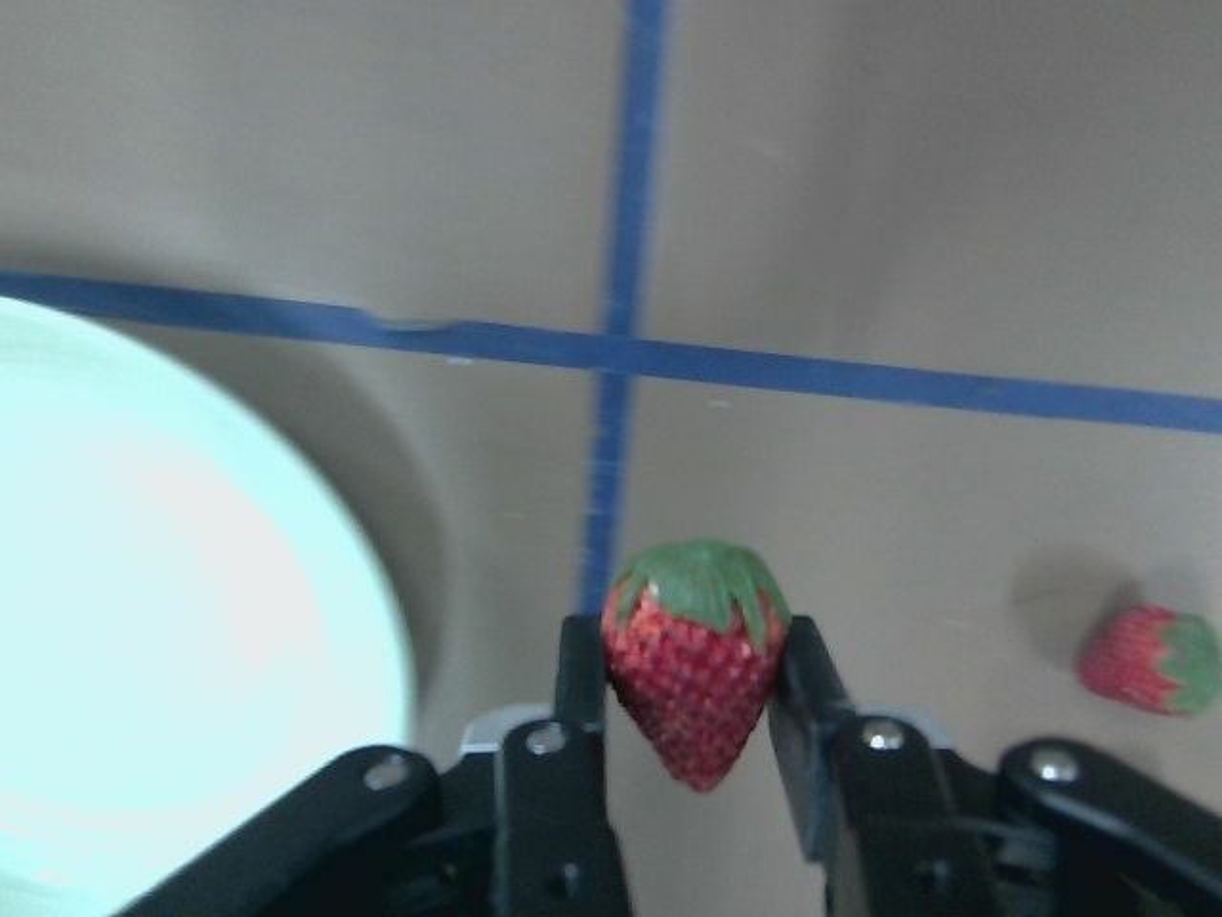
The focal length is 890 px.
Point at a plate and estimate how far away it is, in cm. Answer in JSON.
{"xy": [205, 640], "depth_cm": 25.4}
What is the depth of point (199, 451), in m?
0.224
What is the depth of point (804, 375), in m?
0.234
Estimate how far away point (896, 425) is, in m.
0.239
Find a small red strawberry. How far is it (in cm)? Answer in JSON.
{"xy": [697, 612], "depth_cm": 13.7}
